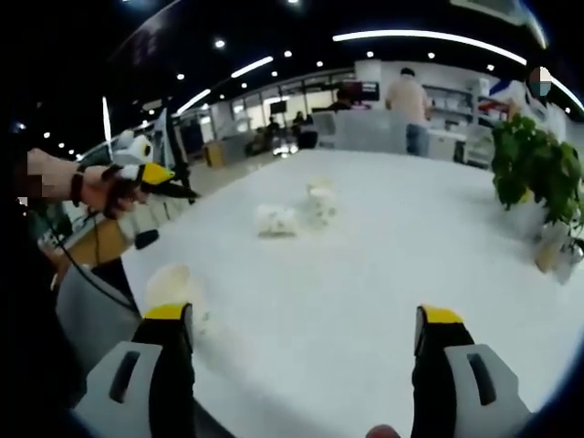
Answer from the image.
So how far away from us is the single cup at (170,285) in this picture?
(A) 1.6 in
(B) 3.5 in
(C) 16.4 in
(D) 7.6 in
D
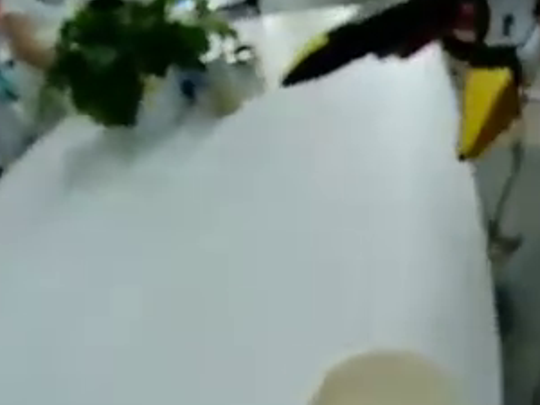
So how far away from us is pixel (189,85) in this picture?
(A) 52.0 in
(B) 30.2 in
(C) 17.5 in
B
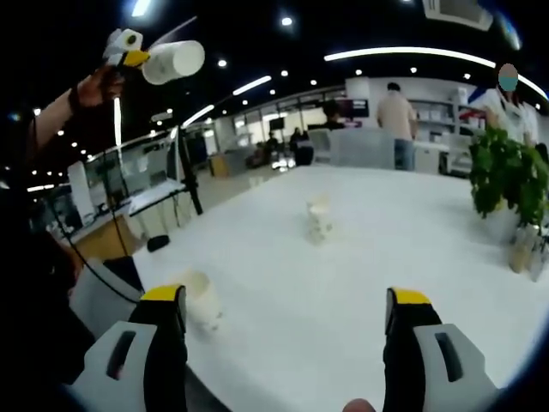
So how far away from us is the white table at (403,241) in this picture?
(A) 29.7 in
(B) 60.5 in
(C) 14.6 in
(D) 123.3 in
C
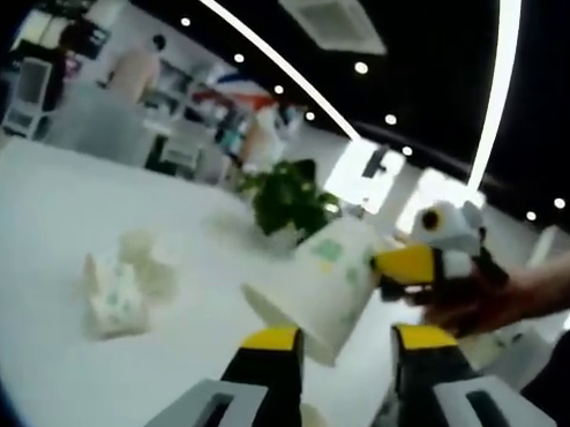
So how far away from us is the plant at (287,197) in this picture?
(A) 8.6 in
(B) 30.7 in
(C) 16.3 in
B
